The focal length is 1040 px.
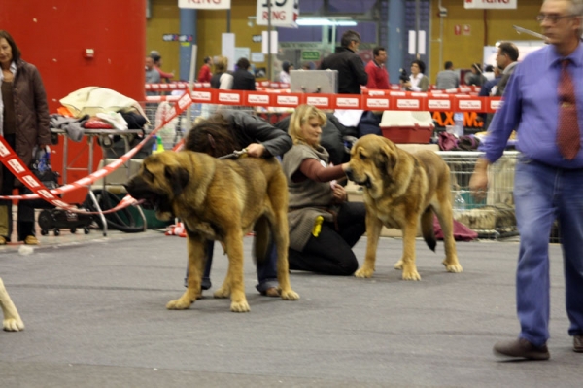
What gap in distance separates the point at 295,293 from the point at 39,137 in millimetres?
3709

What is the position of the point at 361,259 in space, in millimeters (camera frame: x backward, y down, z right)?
(-9242, 577, 624)

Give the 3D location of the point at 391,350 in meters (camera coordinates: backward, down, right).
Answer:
(-5.17, 0.78, 0.49)

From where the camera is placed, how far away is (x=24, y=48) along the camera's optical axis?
494 inches

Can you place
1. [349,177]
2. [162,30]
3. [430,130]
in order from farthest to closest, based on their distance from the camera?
[162,30]
[430,130]
[349,177]

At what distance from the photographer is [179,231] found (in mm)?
10750

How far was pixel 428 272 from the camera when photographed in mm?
8406

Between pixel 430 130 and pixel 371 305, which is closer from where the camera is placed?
pixel 371 305

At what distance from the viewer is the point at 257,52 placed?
121ft

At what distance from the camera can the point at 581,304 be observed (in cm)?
516

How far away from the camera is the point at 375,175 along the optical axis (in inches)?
301

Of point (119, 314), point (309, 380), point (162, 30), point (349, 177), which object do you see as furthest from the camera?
point (162, 30)

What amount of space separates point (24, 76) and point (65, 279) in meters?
2.61

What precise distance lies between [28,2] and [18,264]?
502 centimetres

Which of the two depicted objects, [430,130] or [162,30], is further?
[162,30]

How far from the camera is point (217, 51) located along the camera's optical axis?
122 feet

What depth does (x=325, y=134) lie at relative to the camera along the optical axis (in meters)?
9.32

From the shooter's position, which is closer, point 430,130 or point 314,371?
point 314,371

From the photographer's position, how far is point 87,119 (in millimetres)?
10578

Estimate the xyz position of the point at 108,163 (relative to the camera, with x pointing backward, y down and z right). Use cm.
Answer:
(-1109, -32, -195)

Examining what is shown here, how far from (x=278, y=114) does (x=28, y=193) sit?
16.7 feet

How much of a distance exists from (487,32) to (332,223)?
27.9m

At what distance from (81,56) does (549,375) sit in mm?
9208
